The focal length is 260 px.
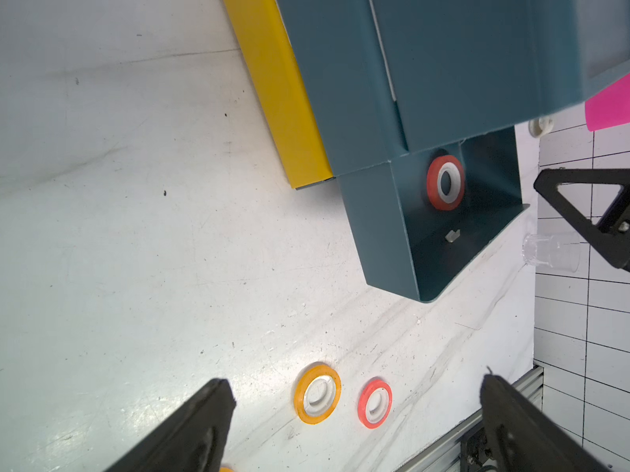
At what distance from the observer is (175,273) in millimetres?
223

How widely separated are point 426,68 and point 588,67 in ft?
0.199

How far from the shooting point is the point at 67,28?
0.622 ft

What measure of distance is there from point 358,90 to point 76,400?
0.262 m

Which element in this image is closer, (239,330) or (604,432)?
(239,330)

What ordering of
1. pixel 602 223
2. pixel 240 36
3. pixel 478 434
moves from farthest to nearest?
pixel 478 434 → pixel 240 36 → pixel 602 223

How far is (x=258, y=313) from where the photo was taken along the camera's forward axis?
0.259 metres

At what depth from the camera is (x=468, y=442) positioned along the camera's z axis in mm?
454

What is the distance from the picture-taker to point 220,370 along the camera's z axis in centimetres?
24.3

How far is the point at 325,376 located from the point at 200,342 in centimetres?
14.3

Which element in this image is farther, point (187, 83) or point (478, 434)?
point (478, 434)

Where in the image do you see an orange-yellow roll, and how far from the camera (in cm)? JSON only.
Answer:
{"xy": [317, 394], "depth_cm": 29.7}

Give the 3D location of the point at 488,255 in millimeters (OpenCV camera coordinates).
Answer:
(350, 38, 498)

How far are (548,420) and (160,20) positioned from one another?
304 millimetres

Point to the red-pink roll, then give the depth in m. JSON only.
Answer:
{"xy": [374, 402], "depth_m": 0.345}

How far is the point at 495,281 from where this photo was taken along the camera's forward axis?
1.708ft

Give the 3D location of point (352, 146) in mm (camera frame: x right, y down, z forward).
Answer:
(26, -55, 173)

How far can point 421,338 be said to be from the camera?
1.292 feet

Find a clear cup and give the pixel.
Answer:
(550, 253)

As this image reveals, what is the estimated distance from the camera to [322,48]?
0.537 feet
